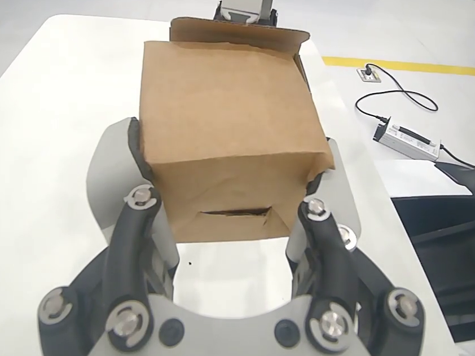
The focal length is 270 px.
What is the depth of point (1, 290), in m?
0.243
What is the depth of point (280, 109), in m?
0.119
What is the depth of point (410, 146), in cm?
118.3
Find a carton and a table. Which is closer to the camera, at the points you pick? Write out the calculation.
Carton: at (226, 122), depth ≈ 11.1 cm
Table: at (1, 122), depth ≈ 37.1 cm
Compare the depths: 11.1 < 37.1
Closer: carton
